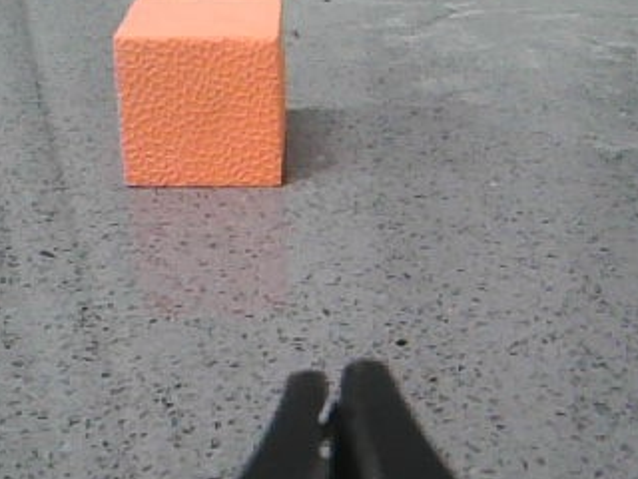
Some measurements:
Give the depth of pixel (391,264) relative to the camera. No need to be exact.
0.32 m
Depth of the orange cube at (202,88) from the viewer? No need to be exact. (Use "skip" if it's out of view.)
0.36 m
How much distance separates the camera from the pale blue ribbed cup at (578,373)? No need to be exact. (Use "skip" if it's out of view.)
skip
